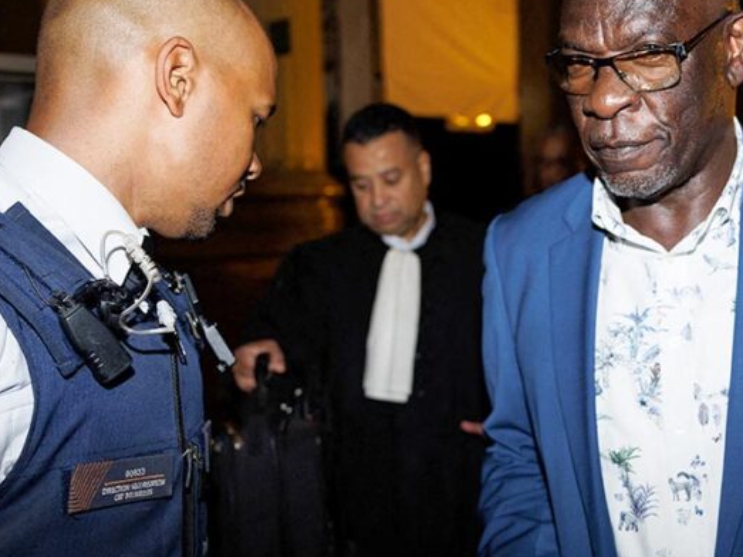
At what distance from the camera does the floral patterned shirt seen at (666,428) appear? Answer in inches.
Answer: 37.1
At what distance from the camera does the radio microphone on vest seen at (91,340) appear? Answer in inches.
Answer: 28.9
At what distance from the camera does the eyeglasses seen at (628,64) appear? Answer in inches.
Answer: 36.7
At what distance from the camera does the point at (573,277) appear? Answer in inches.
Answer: 40.0
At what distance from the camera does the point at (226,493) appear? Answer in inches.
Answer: 52.9
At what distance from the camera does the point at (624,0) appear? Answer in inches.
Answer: 36.2
